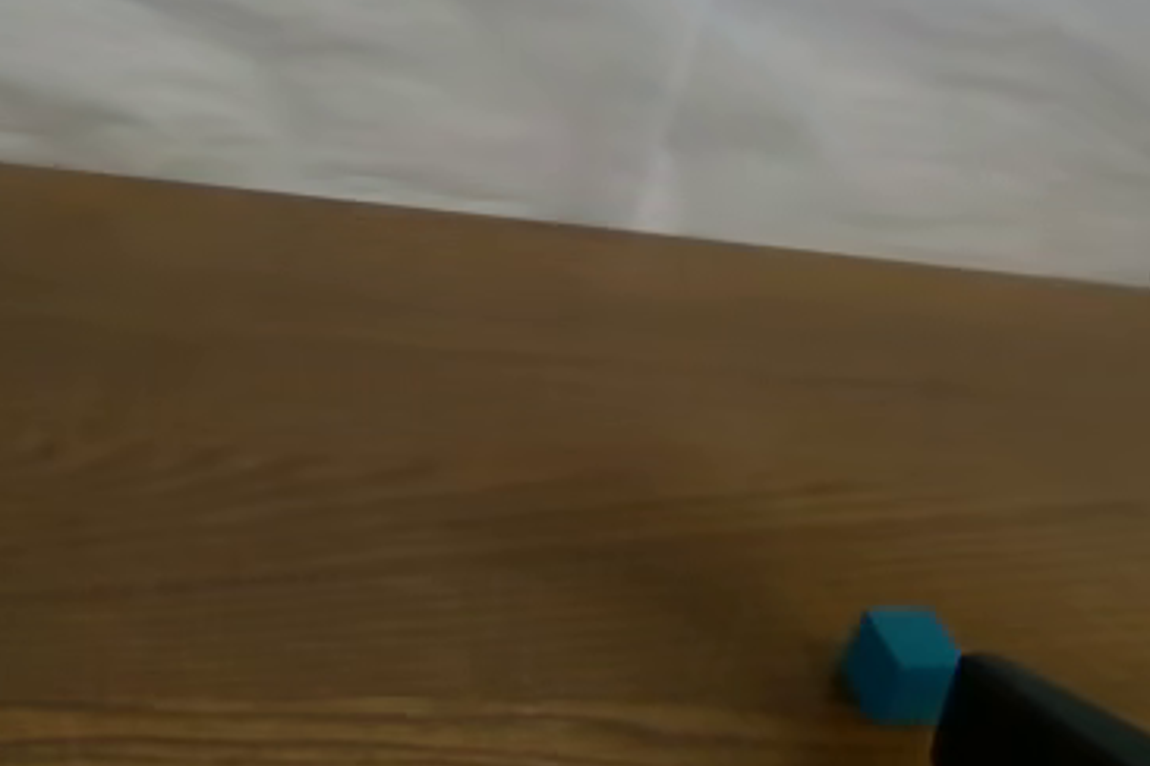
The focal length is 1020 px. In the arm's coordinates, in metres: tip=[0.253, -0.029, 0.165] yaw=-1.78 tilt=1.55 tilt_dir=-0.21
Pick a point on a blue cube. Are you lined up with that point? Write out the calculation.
Blue cube: pixel (896, 666)
Spot straight below the gripper: below the picture
Gap right in the picture: about 0.167 m
Gap up in the picture: about 0.183 m
Picture right, in the arm's axes = (cos(yaw), sin(yaw)) = (cos(-1.78), sin(-1.78)) = (-0.208, -0.978)
Picture up, in the arm's axes = (-sin(yaw), cos(yaw)) = (0.978, -0.208)
Move = gap right * picture right + gap up * picture up = 0.167 * (-0.208, -0.978) + 0.183 * (0.978, -0.208) = (0.144, -0.201) m
Goal = tip + move = (0.253, -0.029) + (0.144, -0.201) = (0.397, -0.230) m
Length of the move = sqrt(0.144^2 + (-0.201)^2) = 0.247 m
Lined up (within 0.02 m)? 0.247 >= 0.02, so no
